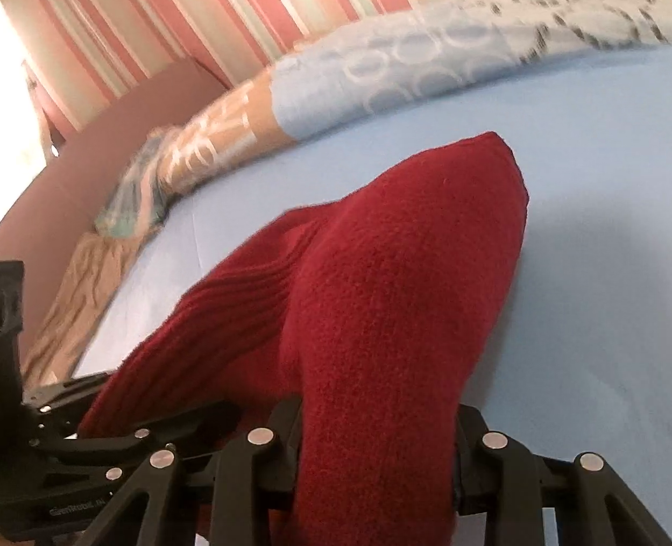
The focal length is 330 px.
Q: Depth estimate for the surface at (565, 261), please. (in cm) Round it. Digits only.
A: 21
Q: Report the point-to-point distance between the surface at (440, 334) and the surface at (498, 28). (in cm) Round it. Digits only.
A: 59
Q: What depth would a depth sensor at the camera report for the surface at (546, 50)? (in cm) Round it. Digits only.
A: 38
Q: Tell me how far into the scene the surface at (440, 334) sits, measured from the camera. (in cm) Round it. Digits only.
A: 8
